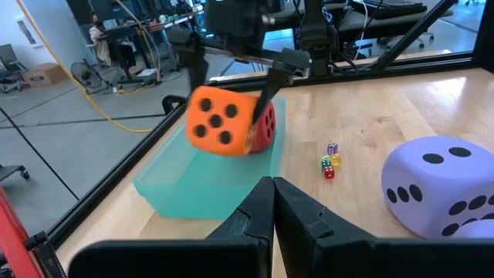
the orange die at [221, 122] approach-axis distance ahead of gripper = 8 in
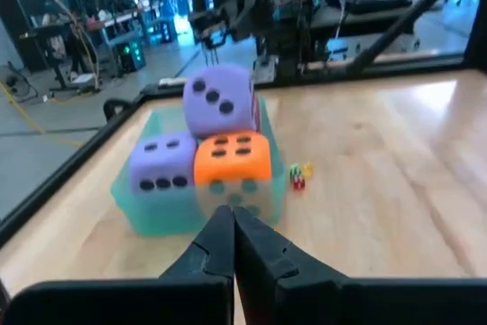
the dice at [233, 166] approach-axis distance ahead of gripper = 7 in
